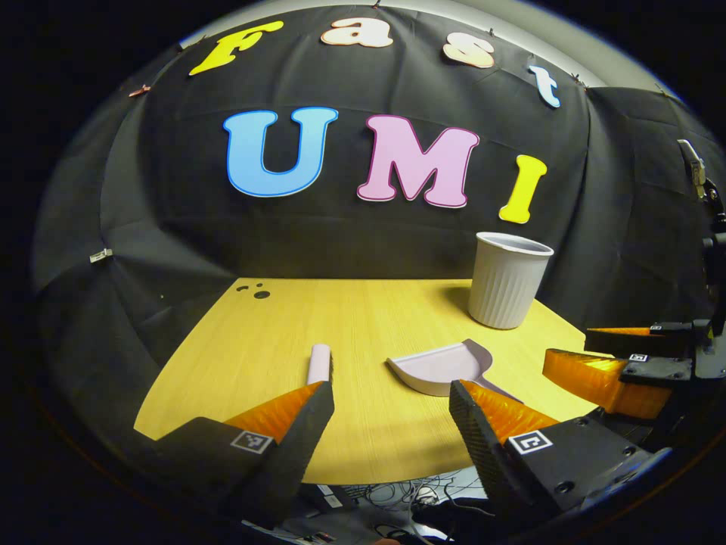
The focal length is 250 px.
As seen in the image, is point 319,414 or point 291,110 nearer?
point 319,414

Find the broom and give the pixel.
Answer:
[318, 362]

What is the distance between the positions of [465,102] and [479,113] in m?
0.062

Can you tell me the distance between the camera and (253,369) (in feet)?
1.313

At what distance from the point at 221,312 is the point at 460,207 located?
80.8 centimetres

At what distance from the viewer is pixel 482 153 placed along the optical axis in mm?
608

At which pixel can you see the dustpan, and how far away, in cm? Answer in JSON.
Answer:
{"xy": [439, 367], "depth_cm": 42.0}

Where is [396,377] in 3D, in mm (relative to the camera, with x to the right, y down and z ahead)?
(58, 218, 402)

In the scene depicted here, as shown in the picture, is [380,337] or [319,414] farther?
[380,337]

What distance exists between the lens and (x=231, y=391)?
33.5 cm

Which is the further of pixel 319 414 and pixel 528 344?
pixel 528 344

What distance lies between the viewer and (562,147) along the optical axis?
555 millimetres

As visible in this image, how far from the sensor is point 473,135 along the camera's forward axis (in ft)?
1.898

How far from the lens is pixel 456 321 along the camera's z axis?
0.588 meters

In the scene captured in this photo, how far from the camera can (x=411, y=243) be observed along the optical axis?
2.534 feet

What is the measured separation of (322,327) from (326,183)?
0.452 metres

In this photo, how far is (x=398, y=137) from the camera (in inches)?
23.25

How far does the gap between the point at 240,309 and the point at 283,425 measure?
618 millimetres

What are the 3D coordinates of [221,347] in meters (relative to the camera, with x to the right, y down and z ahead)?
(-0.318, 0.183, 0.451)
